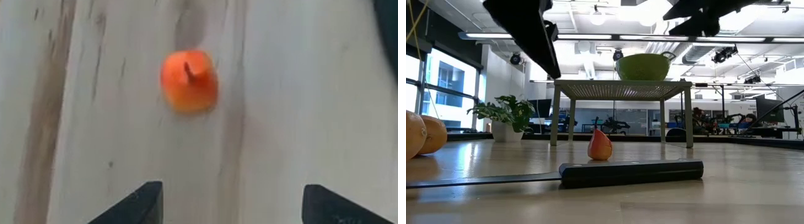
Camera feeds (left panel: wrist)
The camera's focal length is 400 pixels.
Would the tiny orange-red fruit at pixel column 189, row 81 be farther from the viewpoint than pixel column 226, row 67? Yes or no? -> no
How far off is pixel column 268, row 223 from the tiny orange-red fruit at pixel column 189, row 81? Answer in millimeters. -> 82 millimeters
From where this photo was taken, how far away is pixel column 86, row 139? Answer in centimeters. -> 21.2 centimeters
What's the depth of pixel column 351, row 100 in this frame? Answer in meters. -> 0.212 meters
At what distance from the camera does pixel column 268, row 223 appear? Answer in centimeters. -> 20.1 centimeters
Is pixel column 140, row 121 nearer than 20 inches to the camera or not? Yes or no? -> yes
